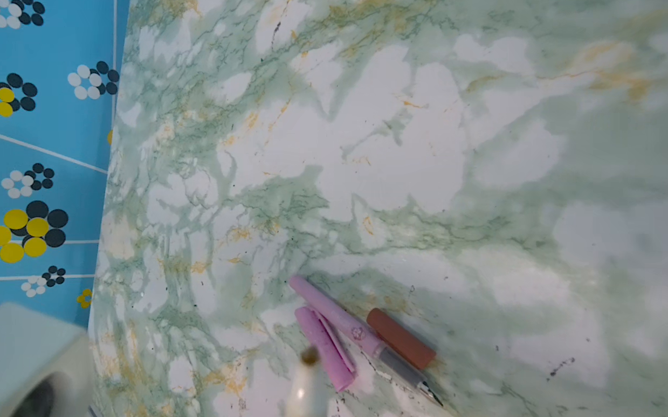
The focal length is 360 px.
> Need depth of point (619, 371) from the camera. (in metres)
About 0.157 m.
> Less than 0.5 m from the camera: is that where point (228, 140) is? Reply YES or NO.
YES.
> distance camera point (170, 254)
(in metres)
About 0.372 m.
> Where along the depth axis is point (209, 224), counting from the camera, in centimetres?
About 33.5 cm.
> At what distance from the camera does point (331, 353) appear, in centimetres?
About 22.8 cm.
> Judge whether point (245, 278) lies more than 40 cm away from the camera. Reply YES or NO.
NO.
